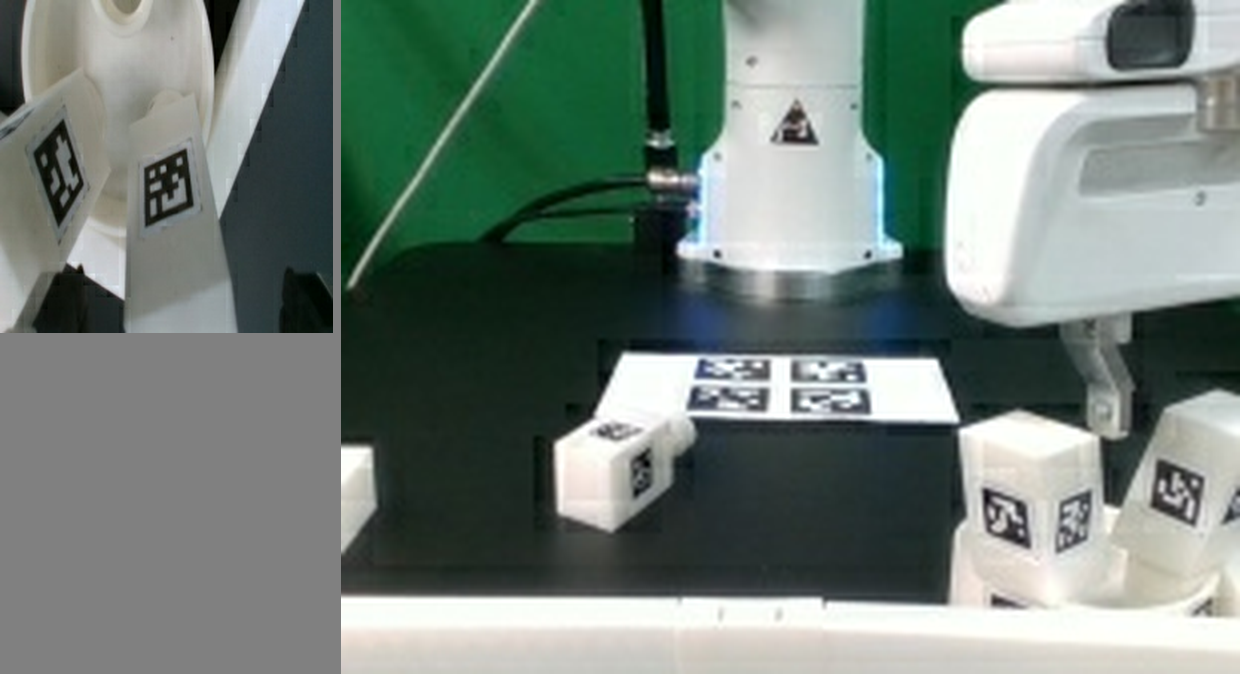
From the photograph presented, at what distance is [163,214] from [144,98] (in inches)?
2.71

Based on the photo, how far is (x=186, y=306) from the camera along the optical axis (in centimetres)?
7.6

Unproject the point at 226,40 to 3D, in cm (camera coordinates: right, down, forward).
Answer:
(3.7, -4.5, 15.2)

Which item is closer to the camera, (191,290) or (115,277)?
(191,290)

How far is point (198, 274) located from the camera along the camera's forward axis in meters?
0.08

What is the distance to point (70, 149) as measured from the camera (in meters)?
0.11

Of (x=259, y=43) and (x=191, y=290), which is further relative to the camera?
(x=259, y=43)

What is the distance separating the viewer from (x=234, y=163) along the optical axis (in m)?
0.14

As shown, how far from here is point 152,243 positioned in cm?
9.0

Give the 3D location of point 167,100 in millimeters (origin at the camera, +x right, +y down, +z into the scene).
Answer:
(-1, -23, 149)

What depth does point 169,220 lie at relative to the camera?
0.302ft

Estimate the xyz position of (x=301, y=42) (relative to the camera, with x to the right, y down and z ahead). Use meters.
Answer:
(0.087, -0.045, 0.154)

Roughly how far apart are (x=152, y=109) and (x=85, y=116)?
42 mm

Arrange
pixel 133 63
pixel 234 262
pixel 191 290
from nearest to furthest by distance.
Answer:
pixel 191 290, pixel 133 63, pixel 234 262

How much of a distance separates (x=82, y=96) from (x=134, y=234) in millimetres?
59

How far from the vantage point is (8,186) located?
0.273 ft

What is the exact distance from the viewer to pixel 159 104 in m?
0.15

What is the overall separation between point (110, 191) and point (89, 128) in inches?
1.64

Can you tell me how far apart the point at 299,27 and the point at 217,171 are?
7.7cm

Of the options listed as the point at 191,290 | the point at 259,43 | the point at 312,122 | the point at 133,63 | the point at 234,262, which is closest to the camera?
the point at 191,290

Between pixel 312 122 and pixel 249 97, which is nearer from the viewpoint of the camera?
pixel 249 97

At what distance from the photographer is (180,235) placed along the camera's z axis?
0.09 metres
